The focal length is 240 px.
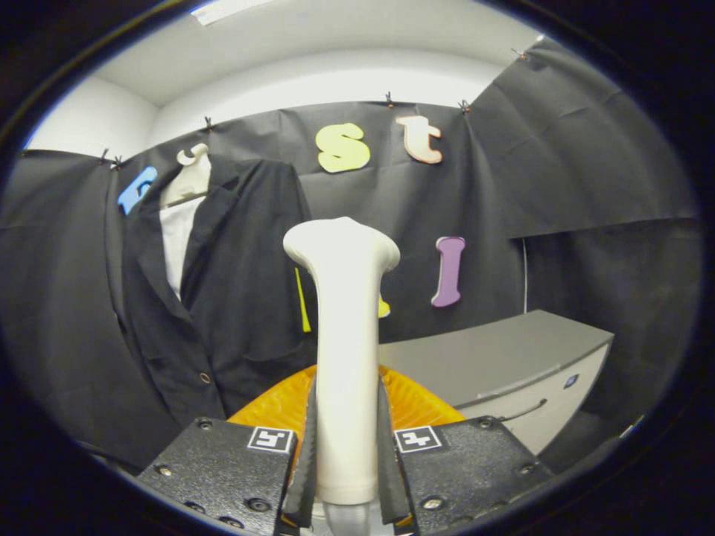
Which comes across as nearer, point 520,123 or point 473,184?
point 520,123

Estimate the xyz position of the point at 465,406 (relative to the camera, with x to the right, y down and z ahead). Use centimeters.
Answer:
(16.5, 23.9, 27.5)

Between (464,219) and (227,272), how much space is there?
83.3cm

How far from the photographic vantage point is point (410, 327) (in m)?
0.84

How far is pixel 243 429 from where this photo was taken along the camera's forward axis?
60 mm

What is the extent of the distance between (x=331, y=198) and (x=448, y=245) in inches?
18.33

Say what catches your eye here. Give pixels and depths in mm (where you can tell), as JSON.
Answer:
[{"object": "dark jacket", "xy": [240, 298], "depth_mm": 326}, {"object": "garment steamer", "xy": [344, 327], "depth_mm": 131}, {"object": "white ceiling", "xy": [314, 45]}, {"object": "pale hanger", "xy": [189, 179]}, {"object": "grey cabinet", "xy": [500, 357], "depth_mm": 379}]

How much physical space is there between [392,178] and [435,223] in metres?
0.25

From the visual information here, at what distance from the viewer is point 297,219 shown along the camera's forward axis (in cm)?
37.0

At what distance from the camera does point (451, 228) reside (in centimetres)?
83.6

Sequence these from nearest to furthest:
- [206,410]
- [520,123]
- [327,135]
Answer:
1. [206,410]
2. [520,123]
3. [327,135]

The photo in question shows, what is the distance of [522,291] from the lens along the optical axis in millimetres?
841

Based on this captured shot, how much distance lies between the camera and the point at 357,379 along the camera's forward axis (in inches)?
4.32

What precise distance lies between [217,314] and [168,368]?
6.91 inches

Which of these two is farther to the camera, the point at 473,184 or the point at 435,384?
the point at 473,184

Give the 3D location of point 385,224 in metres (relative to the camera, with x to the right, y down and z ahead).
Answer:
(0.096, -0.171, 0.809)

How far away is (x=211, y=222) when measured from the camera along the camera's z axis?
314 mm

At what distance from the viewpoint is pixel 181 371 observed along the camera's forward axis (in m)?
0.29
